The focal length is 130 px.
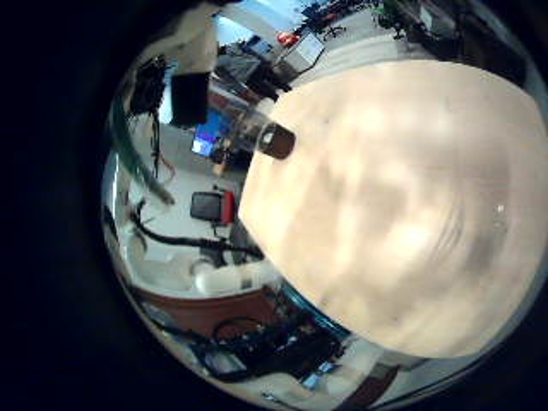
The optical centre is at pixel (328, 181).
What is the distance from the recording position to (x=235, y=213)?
170.8cm

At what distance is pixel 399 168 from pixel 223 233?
8.271ft

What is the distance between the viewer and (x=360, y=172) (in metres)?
0.274

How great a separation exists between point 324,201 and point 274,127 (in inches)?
10.81

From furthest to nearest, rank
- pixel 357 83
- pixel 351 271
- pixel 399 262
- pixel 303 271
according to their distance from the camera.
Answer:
1. pixel 357 83
2. pixel 303 271
3. pixel 351 271
4. pixel 399 262

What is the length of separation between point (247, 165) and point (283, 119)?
2.104m

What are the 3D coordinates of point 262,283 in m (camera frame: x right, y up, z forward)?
(-0.246, -0.384, 0.364)

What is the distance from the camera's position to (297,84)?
82.08 inches

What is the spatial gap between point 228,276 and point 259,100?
13.385 ft

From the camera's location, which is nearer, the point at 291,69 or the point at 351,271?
the point at 351,271

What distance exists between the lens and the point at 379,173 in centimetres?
24.8

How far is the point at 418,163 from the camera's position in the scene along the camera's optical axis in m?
0.207

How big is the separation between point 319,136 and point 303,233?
11.15 inches

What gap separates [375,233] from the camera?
0.744ft

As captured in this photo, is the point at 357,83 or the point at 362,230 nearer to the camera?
the point at 362,230

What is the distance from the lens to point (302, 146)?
16.10 inches

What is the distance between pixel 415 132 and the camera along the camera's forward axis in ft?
0.718

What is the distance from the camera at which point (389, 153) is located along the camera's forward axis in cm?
24.4

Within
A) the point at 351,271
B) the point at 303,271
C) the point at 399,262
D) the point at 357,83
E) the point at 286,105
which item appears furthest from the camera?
the point at 286,105

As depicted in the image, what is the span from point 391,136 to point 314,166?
21.2 cm

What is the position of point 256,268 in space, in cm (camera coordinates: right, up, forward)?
(-26.9, -32.3, 37.8)

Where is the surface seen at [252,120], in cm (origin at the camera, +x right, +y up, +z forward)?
(-21.2, 16.8, 30.5)
